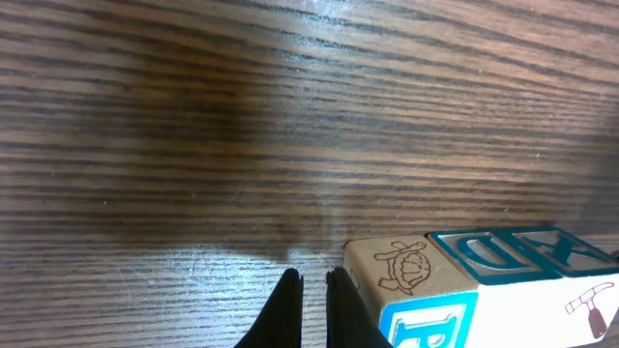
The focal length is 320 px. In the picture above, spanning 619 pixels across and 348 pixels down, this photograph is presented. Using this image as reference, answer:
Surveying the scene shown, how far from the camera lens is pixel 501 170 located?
0.11 m

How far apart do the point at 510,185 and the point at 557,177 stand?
0.02m

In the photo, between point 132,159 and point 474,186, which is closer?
point 132,159

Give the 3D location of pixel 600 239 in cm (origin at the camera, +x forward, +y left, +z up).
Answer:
(13.7, -12.8, -2.8)

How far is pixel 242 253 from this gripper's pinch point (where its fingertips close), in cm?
2.3

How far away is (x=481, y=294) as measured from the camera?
0.09 meters

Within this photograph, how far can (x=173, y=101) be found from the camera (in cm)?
8.1

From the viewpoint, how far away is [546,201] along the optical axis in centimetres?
12.2

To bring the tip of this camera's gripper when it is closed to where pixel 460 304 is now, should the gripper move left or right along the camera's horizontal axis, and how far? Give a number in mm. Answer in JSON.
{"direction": "right", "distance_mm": 43}

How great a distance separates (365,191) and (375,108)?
2.7 centimetres

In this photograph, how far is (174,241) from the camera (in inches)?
3.72

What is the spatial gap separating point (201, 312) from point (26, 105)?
7.7cm

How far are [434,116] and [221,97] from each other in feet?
0.21

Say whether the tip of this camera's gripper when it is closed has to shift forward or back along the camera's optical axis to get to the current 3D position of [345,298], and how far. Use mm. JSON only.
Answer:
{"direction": "back", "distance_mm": 22}

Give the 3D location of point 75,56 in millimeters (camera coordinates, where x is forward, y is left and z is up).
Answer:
(73, 55, 28)

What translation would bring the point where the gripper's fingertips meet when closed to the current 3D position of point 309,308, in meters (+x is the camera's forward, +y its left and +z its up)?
(0.020, -0.001, -0.016)

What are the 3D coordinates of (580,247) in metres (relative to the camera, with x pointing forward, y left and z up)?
(0.111, -0.097, -0.026)

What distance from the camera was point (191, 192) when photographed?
0.09 metres

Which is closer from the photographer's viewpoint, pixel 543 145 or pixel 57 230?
pixel 57 230

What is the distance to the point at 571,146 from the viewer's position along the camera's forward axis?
0.378ft

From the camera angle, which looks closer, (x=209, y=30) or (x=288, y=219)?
(x=209, y=30)

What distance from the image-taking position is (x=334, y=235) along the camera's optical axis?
4.17 inches

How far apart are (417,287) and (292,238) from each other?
40 mm

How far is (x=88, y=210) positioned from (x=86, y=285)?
2.5 centimetres

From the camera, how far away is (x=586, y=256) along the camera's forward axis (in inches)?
4.18
